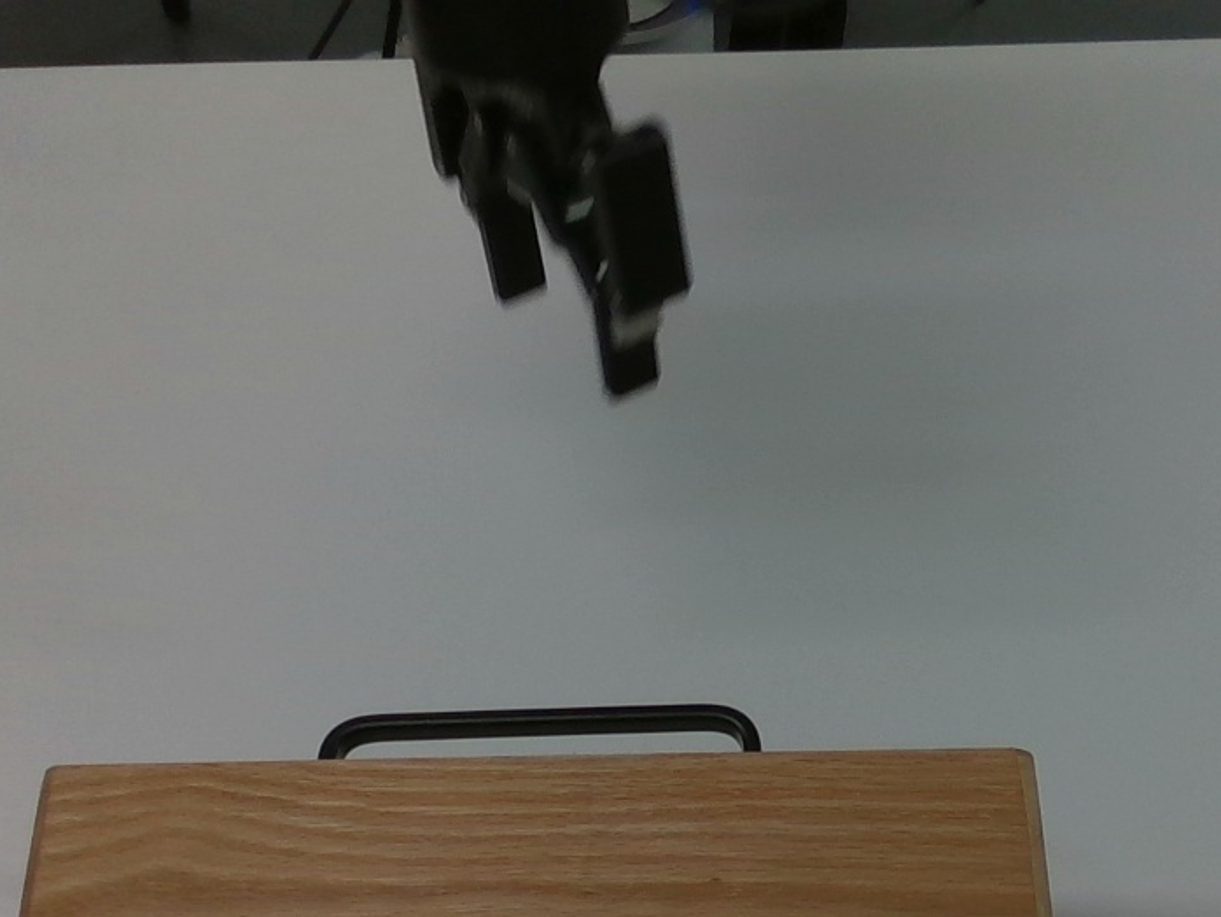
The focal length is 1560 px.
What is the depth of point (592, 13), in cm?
50.2
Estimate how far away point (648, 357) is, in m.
0.567
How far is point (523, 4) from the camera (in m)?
0.488
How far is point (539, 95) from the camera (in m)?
0.516
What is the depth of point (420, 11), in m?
0.498
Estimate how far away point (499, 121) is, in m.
0.549
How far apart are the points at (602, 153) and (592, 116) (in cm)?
3.1
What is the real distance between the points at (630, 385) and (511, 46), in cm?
13.0
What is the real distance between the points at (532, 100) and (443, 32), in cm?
3.6
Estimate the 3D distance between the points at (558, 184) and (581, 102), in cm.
3.1
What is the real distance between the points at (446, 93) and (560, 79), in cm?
10.1
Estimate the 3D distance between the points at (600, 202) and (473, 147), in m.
0.081
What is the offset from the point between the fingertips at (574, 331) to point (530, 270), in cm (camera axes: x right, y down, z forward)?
-2.0, -3.0, 2.5
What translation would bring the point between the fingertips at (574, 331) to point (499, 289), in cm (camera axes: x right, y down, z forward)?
-3.3, -2.1, 2.1
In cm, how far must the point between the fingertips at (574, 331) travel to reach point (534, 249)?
4.6
